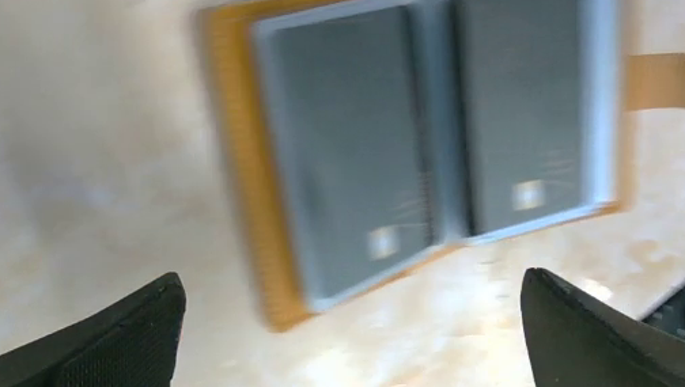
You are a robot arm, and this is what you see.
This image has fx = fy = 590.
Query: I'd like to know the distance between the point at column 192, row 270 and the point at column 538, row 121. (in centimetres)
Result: Roughly 13 cm in a straight line.
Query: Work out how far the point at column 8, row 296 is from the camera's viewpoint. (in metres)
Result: Around 0.15 m.
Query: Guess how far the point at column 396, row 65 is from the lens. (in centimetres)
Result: About 19 cm.
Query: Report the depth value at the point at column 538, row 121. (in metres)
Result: I'd say 0.21 m.
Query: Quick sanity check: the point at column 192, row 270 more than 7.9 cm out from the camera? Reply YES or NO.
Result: YES
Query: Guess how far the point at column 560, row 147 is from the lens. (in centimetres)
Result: Around 22 cm.
